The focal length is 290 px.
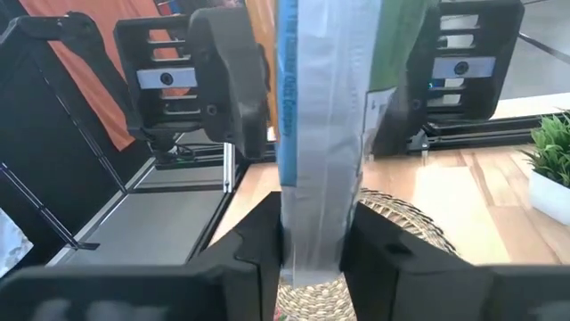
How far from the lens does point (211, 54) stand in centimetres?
14.1

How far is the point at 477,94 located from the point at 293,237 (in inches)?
5.25

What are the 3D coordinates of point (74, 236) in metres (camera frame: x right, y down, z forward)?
(-1.405, 0.517, 1.923)

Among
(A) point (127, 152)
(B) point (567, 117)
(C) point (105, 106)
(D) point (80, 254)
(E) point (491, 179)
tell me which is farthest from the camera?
(A) point (127, 152)

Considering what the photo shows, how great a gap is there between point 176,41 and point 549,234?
1.708ft

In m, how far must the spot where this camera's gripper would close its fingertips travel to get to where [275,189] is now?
0.530

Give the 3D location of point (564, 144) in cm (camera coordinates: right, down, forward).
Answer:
(35.1, -2.0, 35.8)

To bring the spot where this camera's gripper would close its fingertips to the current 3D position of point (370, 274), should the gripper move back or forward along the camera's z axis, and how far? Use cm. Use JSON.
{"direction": "back", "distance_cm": 3.5}

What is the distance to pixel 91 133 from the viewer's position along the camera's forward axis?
2118 millimetres

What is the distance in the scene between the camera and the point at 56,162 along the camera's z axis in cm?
185.5

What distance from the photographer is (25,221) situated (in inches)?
65.17

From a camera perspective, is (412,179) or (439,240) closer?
(439,240)

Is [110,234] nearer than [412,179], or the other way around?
[412,179]

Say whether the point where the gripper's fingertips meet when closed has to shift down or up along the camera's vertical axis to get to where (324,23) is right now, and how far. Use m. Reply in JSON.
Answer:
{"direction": "up", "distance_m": 0.044}

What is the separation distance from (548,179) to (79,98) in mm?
2488

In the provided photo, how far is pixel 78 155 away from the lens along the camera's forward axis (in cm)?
201.4

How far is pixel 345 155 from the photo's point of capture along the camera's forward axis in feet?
0.223

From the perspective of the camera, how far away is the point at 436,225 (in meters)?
0.451

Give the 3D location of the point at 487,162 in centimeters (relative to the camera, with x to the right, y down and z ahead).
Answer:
(38.8, 0.6, 54.5)

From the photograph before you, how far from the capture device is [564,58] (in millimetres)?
2422

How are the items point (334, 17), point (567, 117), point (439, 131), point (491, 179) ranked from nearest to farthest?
1. point (334, 17)
2. point (567, 117)
3. point (491, 179)
4. point (439, 131)

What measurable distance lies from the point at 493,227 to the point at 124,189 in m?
2.561

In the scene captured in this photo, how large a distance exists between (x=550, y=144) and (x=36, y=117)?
2325 millimetres

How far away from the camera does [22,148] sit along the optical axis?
1663 mm

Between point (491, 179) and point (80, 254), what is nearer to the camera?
point (491, 179)

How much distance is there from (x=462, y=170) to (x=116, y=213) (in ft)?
7.527

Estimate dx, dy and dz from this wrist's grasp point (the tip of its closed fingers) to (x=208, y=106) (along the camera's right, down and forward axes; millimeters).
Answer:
(-51, -47, 46)
